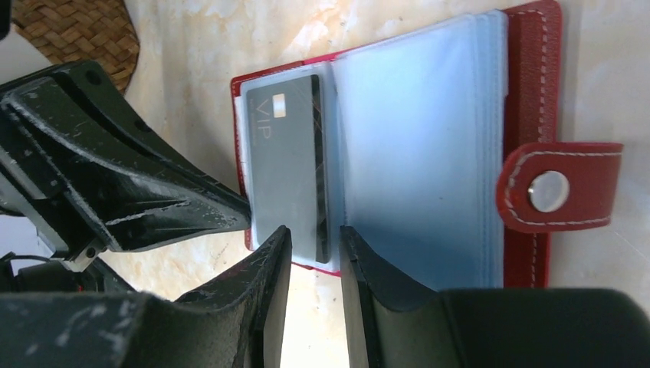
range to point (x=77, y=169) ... 16.8 centimeters
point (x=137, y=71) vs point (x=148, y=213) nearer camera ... point (x=148, y=213)
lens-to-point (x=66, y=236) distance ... 17.7 centimeters
